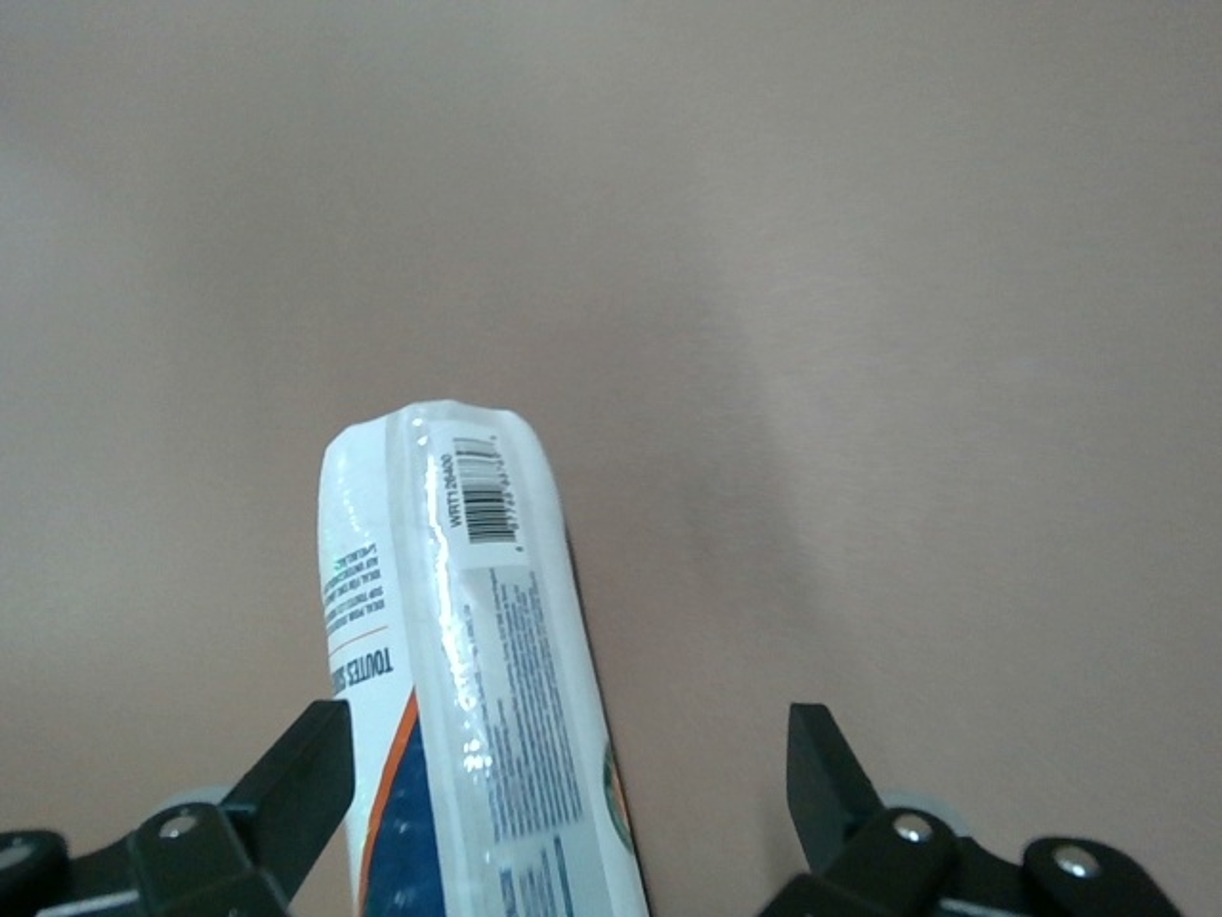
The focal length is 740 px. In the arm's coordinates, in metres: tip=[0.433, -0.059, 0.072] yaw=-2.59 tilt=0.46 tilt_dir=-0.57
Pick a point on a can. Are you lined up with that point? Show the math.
Can: pixel (480, 690)
Where the gripper would land: (592, 742)
Gap right in the picture: about -0.022 m
Gap up in the picture: about 0.012 m
Picture right, in the arm's axes = (cos(yaw), sin(yaw)) = (cos(-2.59), sin(-2.59)) = (-0.852, -0.524)
Picture up, in the arm's axes = (-sin(yaw), cos(yaw)) = (0.524, -0.852)
Move = gap right * picture right + gap up * picture up = -0.022 * (-0.852, -0.524) + 0.012 * (0.524, -0.852) = (0.025, 0.001) m
Target = tip + move = (0.433, -0.059) + (0.025, 0.001) = (0.458, -0.058) m
Length of the move = sqrt(0.025^2 + 0.001^2) = 0.025 m
Lined up (within 0.02 m)? 0.025 >= 0.02, so no
